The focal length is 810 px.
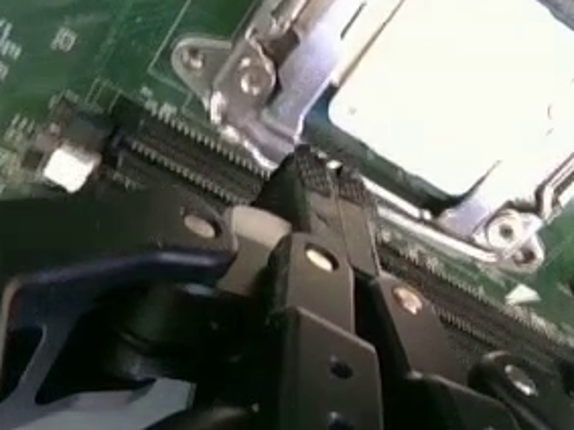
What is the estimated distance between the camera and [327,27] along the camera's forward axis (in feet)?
0.534

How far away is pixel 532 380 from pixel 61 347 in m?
0.068

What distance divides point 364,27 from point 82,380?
9.5 centimetres

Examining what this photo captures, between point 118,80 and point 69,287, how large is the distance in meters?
0.096

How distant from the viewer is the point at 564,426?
0.110 meters

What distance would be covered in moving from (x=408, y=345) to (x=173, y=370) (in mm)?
32

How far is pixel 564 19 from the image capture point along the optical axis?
163 millimetres

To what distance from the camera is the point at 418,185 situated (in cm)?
18.5

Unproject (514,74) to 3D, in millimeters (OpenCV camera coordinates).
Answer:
(46, -29, 167)

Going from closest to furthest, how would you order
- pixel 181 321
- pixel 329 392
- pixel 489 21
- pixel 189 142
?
pixel 329 392, pixel 181 321, pixel 489 21, pixel 189 142

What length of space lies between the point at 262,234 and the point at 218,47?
61mm

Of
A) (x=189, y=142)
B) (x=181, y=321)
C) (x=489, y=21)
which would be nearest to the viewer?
(x=181, y=321)

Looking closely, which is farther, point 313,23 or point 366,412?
point 313,23

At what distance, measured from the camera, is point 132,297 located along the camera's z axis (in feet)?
0.338

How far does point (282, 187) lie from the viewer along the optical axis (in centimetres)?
14.9

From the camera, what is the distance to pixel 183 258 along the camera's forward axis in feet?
0.336

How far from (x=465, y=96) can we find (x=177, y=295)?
90 mm

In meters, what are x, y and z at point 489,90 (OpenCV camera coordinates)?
(0.042, -0.026, 0.169)

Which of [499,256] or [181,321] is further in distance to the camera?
[499,256]

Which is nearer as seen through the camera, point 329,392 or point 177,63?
point 329,392

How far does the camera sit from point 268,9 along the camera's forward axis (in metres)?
0.163

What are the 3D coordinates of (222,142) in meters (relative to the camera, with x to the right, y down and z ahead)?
(-0.015, -0.016, 0.185)

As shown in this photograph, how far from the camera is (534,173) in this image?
0.598ft
